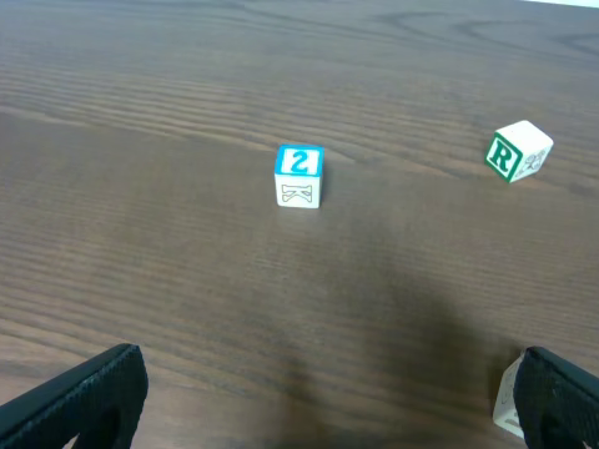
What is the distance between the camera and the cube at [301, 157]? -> About 26.4 centimetres.
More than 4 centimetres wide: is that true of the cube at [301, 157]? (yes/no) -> No.
